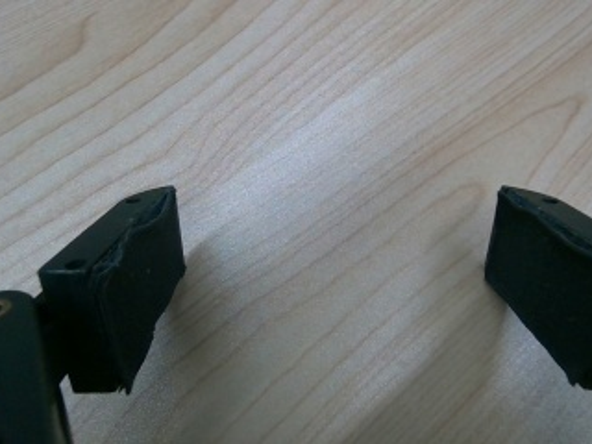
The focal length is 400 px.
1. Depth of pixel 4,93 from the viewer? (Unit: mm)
Approx. 128 mm.
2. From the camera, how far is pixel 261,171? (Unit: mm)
Approx. 114 mm.
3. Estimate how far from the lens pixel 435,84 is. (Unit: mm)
Approx. 126 mm.
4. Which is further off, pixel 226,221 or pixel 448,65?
Pixel 448,65.
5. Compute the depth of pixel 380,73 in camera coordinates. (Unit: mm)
Approx. 128 mm.
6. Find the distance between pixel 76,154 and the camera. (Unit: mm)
Approx. 118 mm.
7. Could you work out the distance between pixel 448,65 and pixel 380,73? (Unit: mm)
Approx. 23 mm.
